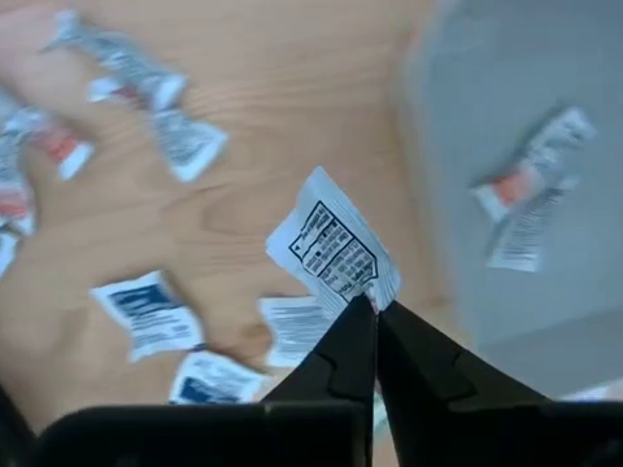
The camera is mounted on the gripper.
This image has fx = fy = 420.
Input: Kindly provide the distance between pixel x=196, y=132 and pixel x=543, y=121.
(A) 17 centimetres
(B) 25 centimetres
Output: (A) 17 centimetres
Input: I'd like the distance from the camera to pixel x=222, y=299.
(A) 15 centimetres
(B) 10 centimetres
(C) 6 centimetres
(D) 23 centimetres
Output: (D) 23 centimetres
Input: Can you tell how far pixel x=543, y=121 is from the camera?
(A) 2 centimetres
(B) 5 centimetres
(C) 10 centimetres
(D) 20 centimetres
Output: (D) 20 centimetres
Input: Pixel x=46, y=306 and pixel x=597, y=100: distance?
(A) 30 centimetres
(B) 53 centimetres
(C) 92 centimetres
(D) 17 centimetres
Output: (A) 30 centimetres
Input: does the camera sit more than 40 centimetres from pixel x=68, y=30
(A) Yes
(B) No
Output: (B) No
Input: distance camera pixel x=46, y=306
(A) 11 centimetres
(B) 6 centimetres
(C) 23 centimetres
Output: (C) 23 centimetres
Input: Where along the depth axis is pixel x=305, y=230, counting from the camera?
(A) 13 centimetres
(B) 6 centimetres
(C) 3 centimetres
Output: (A) 13 centimetres
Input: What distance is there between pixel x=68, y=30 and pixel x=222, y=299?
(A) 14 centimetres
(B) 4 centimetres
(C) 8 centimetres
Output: (A) 14 centimetres
